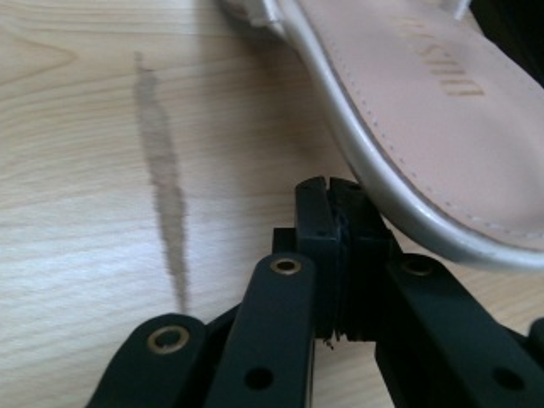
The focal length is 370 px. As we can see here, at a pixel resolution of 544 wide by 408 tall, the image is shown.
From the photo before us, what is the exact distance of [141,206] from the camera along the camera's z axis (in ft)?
0.363

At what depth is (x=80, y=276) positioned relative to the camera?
101 mm

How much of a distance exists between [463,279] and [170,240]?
100 mm

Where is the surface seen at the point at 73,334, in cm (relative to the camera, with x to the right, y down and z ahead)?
(-5.0, 3.3, 9.6)

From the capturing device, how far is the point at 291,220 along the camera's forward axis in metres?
0.120

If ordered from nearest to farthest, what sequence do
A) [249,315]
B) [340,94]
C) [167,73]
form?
[249,315]
[340,94]
[167,73]

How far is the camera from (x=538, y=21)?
16.9 centimetres

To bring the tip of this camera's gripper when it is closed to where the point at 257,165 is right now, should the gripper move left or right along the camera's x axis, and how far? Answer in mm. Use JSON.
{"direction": "left", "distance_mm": 20}

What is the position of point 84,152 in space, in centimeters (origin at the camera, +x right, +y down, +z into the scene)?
(-5.6, -1.5, 11.2)

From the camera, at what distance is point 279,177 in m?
0.124

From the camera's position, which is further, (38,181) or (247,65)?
(247,65)

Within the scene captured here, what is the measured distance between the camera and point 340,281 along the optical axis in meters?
0.080

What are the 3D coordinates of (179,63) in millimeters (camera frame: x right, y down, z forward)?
(-32, -49, 131)

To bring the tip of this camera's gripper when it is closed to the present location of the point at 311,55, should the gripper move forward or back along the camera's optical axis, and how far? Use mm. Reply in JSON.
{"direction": "back", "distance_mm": 23}

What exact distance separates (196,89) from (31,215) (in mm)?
63

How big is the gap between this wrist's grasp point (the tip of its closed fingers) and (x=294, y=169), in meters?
0.023

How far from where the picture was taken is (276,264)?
75 mm

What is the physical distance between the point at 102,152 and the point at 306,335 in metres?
0.088

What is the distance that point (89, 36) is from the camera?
126 millimetres

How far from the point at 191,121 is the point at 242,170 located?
0.078 ft

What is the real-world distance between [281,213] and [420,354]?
0.068m

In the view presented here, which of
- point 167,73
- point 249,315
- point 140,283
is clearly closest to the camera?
point 249,315

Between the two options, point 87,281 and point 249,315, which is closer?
point 249,315

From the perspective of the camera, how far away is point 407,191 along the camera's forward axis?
73mm

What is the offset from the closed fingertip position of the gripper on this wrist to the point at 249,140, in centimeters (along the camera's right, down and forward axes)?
(-2.3, -2.4, 1.6)

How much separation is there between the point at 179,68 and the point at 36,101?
0.045 m

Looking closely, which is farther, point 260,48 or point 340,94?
point 260,48
